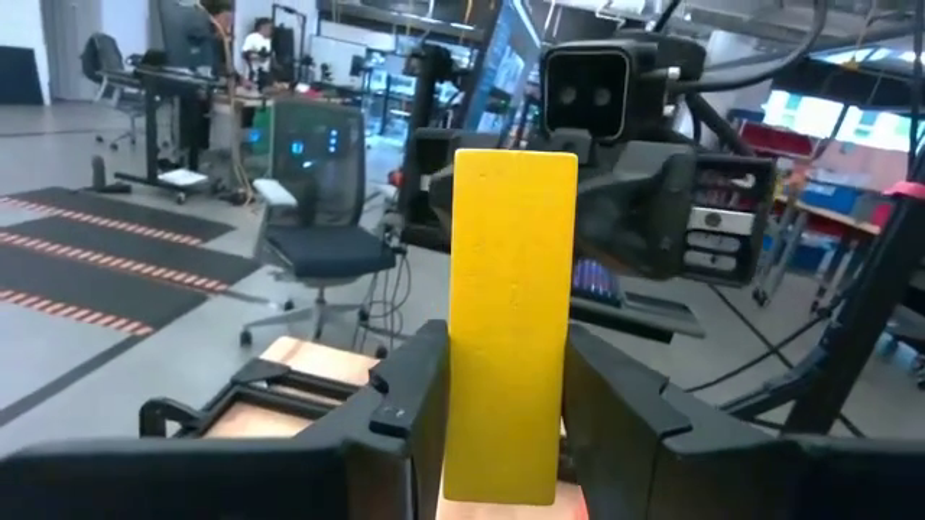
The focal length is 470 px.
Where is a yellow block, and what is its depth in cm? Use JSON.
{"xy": [515, 187], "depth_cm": 9.2}
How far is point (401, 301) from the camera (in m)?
2.97
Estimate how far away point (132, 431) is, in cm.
161.6
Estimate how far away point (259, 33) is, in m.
4.42
